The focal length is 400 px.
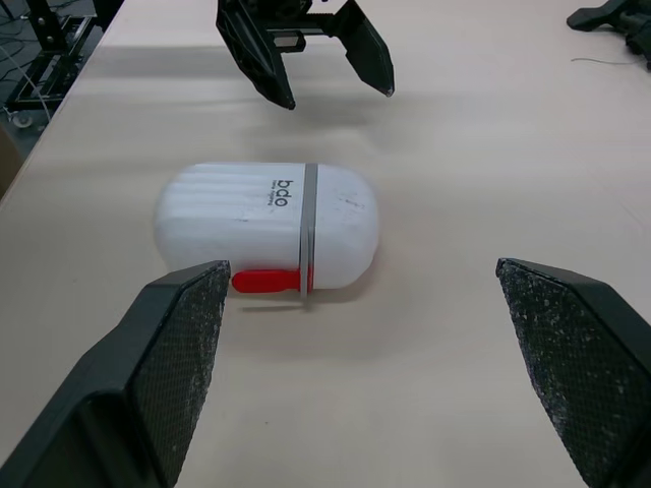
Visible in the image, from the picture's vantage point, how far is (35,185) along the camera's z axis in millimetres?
244

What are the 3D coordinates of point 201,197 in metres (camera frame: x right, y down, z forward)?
(-0.057, -0.020, 0.179)

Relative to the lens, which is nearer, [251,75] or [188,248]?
[188,248]

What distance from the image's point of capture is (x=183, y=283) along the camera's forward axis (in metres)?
0.08

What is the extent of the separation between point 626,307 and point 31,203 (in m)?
0.28

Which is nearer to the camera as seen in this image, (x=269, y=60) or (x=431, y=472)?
(x=431, y=472)

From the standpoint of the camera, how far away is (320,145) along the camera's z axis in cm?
28.8

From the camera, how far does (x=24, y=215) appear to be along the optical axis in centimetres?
22.4

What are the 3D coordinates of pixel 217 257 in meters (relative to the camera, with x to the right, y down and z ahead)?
(-0.049, 0.007, 0.174)

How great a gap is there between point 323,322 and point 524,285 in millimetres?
102

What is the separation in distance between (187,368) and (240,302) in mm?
114

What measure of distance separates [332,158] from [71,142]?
0.19m

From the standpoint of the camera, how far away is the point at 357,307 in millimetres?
185

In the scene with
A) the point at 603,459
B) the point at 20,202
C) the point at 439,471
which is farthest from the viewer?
the point at 20,202

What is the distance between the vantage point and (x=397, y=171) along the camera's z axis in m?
0.27

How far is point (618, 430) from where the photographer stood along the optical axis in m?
0.06

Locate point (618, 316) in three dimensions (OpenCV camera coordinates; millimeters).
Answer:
(49, 13, 66)

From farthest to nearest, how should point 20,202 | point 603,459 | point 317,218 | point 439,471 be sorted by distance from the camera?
point 20,202 > point 317,218 > point 439,471 > point 603,459

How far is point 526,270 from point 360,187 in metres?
0.11

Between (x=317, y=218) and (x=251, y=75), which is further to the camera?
(x=251, y=75)

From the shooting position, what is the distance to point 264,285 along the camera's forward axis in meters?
0.17

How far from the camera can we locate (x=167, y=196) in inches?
7.11

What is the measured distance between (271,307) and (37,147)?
221mm
